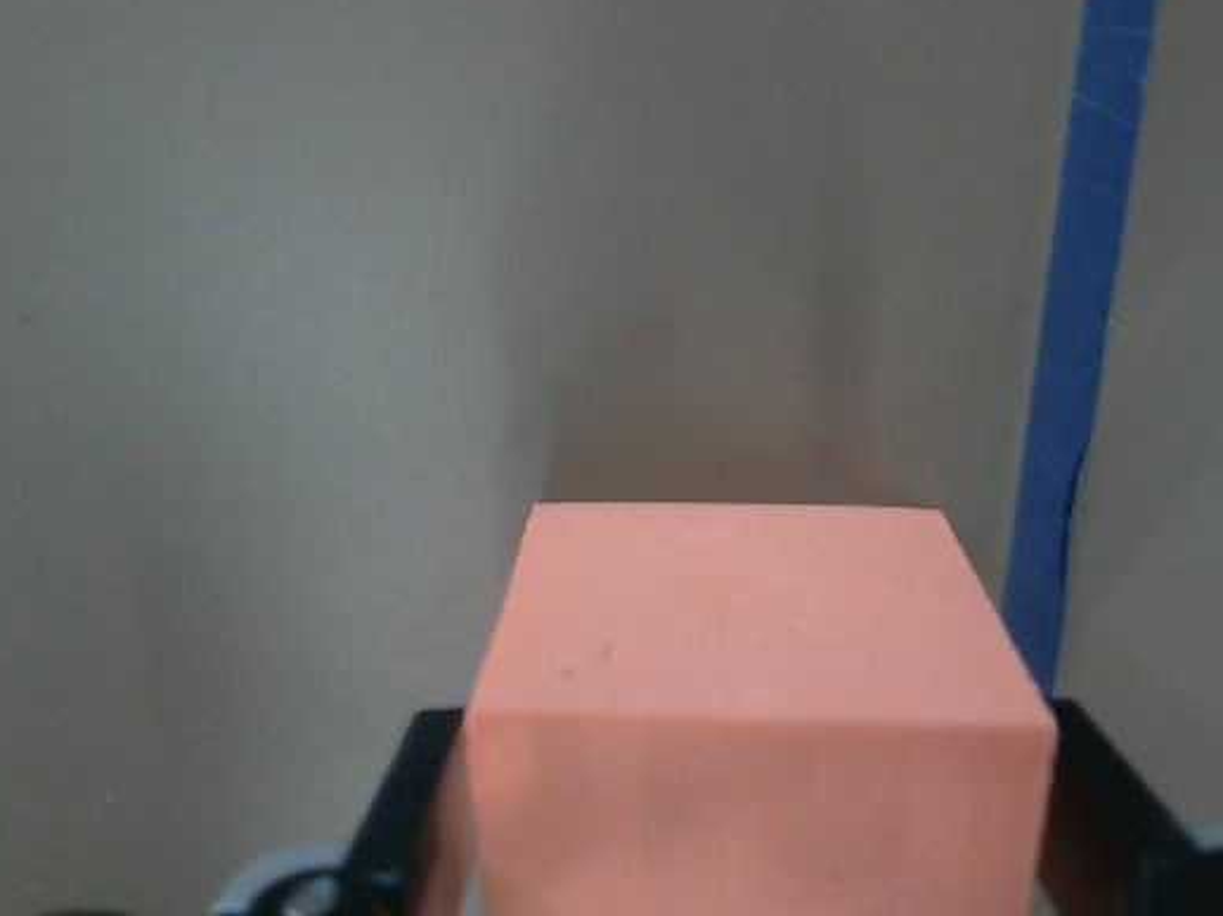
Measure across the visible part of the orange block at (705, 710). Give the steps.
True size ≈ 5.9 cm
Edge pixels: (469, 710), (1046, 710)
Apparent size = 1046 - 469 = 577 px
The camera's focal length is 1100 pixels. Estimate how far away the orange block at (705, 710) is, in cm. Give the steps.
Depth = focal length · true size / apparent size = 1100 · 5.9 / 577 = 11.2 cm
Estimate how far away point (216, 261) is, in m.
0.164
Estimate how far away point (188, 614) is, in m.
0.178
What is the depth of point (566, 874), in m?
0.116
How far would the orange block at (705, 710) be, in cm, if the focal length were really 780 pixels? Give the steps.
Depth = focal length · true size / apparent size = 780 · 5.9 / 577 = 8.0 cm
